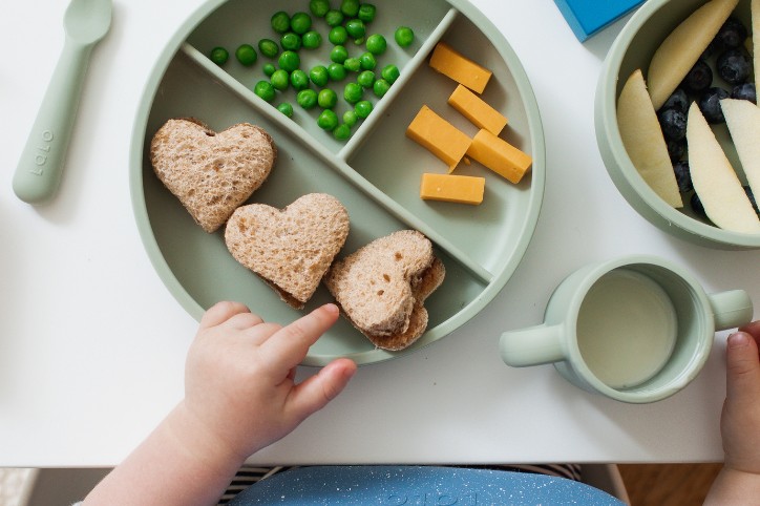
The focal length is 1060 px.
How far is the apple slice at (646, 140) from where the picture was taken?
About 0.486 m from the camera.
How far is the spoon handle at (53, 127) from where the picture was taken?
About 0.498 m from the camera.
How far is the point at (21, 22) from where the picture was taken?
About 0.510 m from the camera.
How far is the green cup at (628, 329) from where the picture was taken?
About 0.488 m from the camera.
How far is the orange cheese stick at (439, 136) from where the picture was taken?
About 0.504 m from the camera.
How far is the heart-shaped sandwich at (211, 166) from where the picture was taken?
About 0.492 m from the camera.
